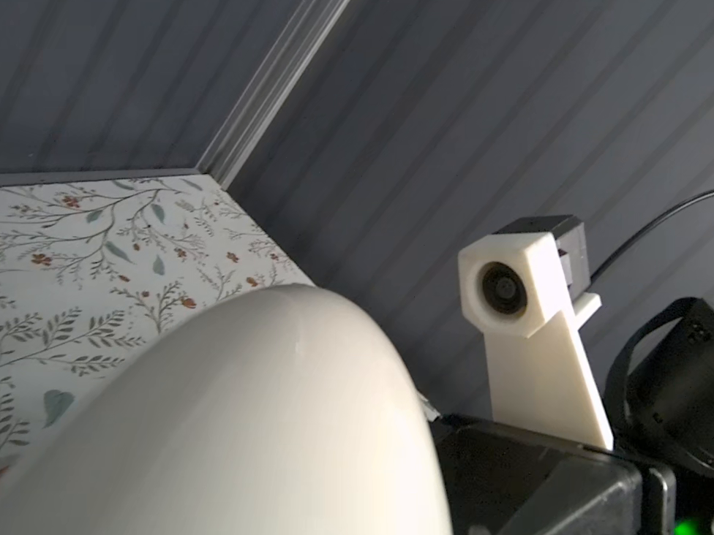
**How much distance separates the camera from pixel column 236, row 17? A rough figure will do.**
approximately 62 cm

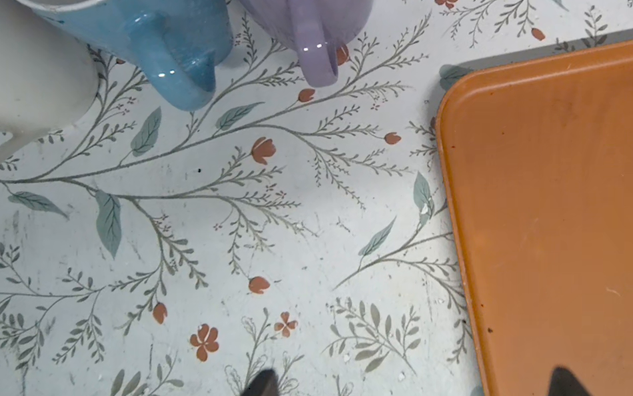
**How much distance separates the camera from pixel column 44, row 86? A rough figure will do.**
approximately 28 cm

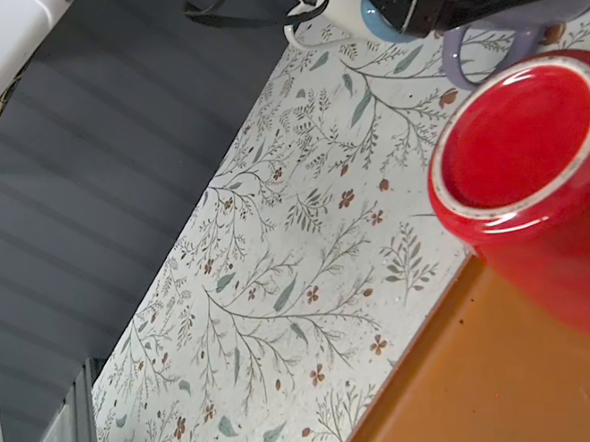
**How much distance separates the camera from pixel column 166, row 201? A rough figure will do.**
approximately 75 cm

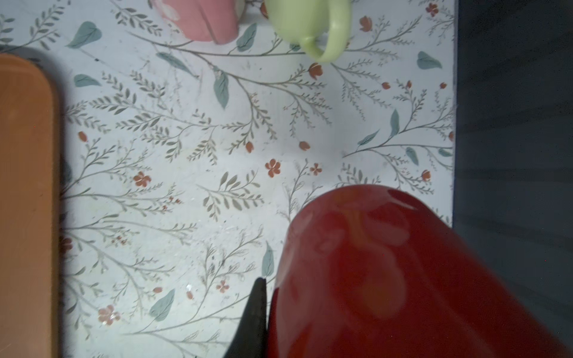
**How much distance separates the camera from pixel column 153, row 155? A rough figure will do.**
approximately 19 cm

